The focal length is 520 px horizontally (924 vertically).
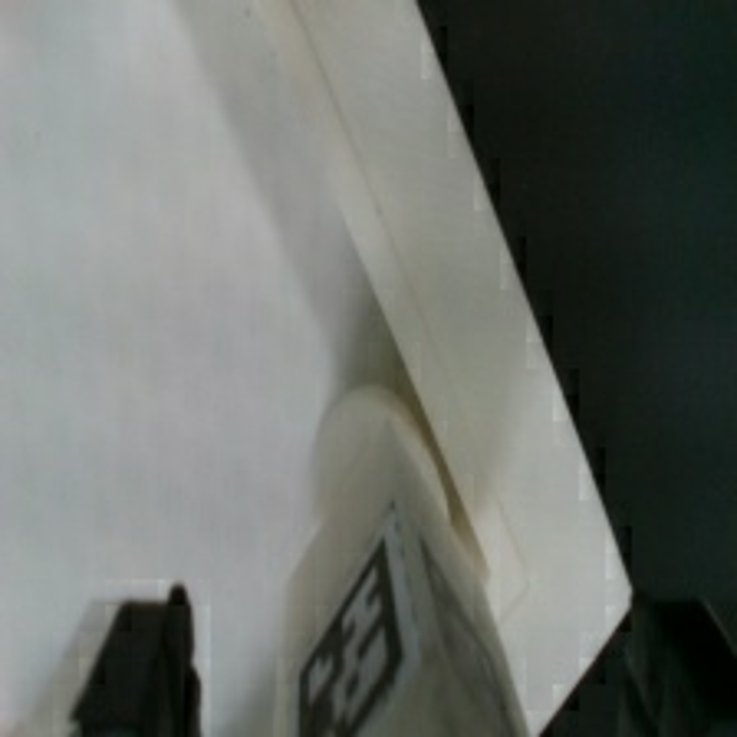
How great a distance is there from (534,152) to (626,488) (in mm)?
64

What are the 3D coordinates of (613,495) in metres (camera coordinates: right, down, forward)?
(0.072, 0.022, 0.156)

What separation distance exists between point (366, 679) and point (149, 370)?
0.088m

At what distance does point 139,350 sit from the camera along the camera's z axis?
135 mm

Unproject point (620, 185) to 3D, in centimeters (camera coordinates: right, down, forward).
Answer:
(6.9, -2.8, 14.6)

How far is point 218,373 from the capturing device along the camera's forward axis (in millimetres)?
138

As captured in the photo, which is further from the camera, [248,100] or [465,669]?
[248,100]

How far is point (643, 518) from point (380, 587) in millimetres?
111

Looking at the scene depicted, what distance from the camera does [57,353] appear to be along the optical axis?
13.3cm

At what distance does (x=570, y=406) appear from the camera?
5.96 inches

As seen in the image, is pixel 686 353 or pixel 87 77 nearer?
pixel 87 77

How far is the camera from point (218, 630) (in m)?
0.146

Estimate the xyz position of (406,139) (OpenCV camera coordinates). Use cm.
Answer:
(0.7, -2.7, 11.0)

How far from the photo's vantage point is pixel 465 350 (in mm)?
117

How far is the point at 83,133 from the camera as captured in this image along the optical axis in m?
0.128

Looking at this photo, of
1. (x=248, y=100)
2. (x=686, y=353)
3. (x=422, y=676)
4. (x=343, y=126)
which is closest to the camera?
(x=422, y=676)

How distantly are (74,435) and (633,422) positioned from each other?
0.156 meters

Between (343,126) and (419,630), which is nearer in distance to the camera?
(419,630)

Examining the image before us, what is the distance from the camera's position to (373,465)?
0.351ft

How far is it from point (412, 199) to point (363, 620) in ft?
0.174

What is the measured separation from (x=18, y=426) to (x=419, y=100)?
0.112 m

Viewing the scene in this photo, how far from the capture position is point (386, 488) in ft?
0.316

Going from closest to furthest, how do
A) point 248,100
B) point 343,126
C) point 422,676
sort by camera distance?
point 422,676
point 343,126
point 248,100
